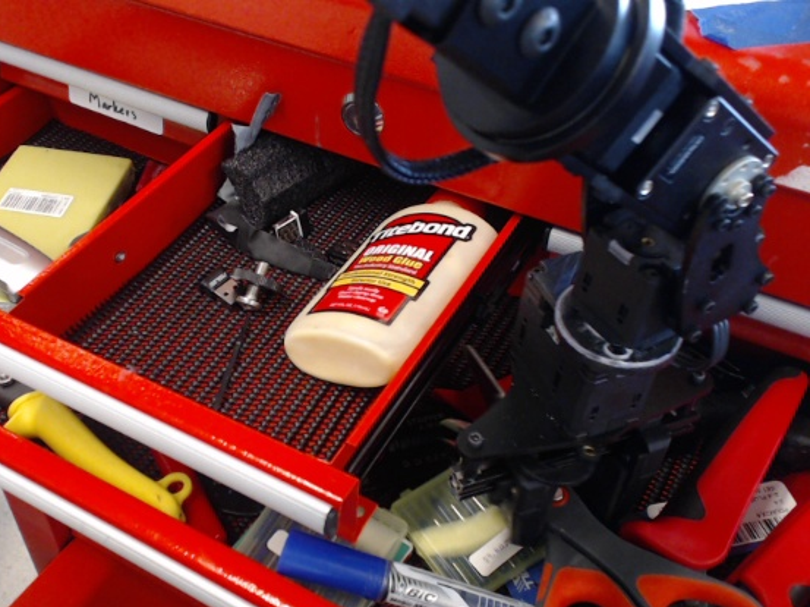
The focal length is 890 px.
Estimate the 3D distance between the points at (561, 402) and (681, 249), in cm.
6.9
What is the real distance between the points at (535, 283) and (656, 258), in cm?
5.4
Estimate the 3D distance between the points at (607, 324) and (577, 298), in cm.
1.3
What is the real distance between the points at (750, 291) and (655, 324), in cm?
3.1
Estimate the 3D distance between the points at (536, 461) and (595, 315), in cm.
6.9
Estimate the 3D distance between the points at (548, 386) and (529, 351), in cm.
1.5
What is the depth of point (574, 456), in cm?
32.7
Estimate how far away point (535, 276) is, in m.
0.299
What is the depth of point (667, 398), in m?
0.321
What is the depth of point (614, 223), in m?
0.262
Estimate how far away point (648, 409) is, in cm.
31.7
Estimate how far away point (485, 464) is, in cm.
32.0
